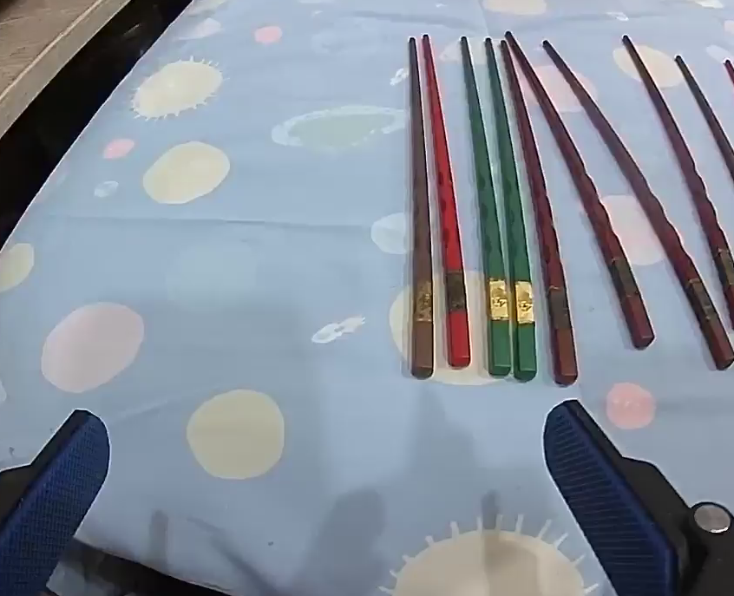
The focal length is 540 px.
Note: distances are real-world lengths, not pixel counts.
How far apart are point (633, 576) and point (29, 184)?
2.340ft

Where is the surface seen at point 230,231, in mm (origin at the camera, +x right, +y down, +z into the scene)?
(-62, -30, 238)

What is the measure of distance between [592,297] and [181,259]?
0.581 ft

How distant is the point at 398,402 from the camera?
0.607 feet

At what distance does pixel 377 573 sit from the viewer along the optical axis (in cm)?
15.2

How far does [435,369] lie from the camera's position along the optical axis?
191mm

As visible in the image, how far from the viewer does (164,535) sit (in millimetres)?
161

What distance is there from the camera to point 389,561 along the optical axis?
0.503 feet

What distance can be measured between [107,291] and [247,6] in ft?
0.939

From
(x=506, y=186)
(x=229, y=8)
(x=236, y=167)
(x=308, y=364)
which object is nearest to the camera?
(x=308, y=364)

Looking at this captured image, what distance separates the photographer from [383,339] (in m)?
0.200

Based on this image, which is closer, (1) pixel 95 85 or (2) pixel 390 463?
(2) pixel 390 463

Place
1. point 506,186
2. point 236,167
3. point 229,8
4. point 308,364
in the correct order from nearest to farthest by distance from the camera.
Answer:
point 308,364
point 506,186
point 236,167
point 229,8

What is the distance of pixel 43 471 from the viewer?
0.080m

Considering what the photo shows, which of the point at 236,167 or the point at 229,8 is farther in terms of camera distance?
the point at 229,8

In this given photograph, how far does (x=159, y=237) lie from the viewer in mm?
239

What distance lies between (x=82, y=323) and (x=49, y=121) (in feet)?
1.629

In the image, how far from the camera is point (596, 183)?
0.239 meters

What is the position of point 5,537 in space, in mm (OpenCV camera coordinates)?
(-55, 39, 63)

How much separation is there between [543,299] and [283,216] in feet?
0.395

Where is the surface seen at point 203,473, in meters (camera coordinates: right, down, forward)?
(-0.055, 0.061, 0.172)

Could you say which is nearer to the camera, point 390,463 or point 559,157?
point 390,463

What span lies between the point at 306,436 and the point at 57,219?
0.187 meters
